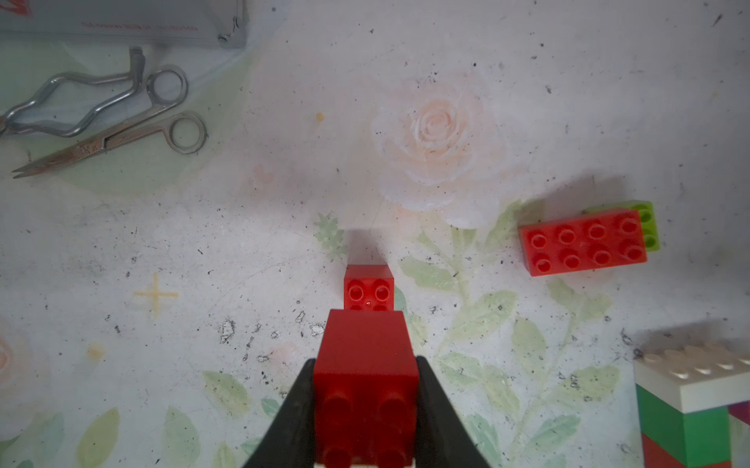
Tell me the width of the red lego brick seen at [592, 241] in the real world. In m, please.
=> 0.034 m
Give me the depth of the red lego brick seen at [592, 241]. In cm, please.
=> 17.3 cm
